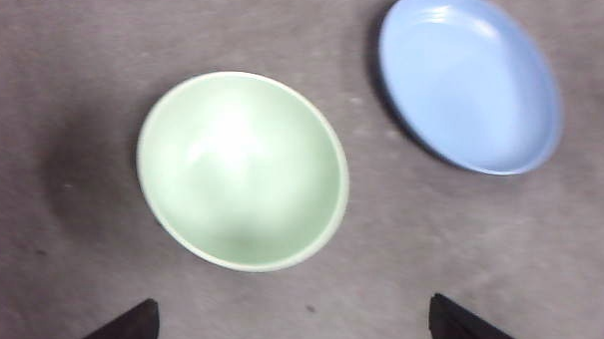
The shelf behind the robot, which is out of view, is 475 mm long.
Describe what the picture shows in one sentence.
An empty pale green bowl and an empty blue plate sit on a brownish-grey surface, with two dark gripper tips at the bottom edge.
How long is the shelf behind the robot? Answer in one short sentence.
The shelf is 475 mm long.
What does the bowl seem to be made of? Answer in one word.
Plastic
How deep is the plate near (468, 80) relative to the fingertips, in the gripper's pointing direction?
36.8 cm.
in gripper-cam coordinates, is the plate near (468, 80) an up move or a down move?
Up.
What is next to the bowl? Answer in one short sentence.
A blue plate is next to the bowl.
